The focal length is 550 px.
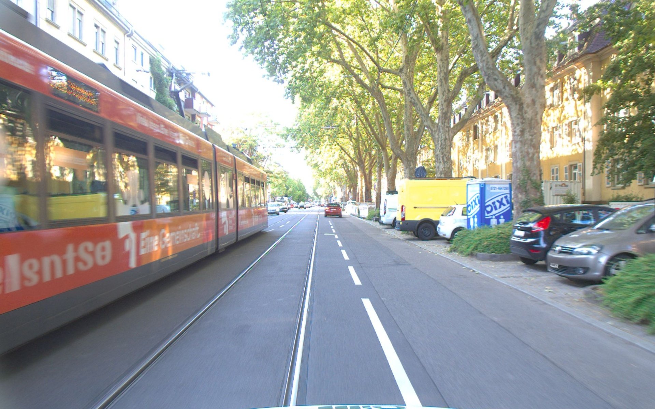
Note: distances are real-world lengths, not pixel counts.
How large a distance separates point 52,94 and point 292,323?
385 cm

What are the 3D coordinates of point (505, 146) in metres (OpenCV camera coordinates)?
(16.15, -4.90, 51.59)

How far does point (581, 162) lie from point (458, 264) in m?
26.0

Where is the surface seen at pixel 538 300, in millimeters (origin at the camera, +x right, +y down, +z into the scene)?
(3437, 1580, 9217)

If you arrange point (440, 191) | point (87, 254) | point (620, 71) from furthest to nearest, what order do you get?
point (620, 71) → point (440, 191) → point (87, 254)

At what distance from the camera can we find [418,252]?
17.6 metres

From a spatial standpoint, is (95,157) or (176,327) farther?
(176,327)

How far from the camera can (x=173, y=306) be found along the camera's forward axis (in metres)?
8.36

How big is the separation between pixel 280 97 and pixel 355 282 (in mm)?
30760

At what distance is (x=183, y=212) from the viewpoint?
10469 millimetres

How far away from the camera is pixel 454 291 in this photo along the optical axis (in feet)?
32.2

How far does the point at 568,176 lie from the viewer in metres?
38.4

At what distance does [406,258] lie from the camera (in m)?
15.7

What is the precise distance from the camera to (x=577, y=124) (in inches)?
1461

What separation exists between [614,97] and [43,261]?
23044mm

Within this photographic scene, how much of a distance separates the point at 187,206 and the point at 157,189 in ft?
6.42

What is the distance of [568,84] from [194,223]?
112 ft

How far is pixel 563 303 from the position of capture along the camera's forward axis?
8.69 m

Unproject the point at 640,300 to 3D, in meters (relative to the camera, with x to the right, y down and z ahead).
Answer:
(4.03, 1.25, 7.23)

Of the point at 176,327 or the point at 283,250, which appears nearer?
the point at 176,327

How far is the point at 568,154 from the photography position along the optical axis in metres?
38.5

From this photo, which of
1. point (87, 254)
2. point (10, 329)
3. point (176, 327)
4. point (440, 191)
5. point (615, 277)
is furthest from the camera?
point (440, 191)

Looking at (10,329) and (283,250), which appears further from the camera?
(283,250)
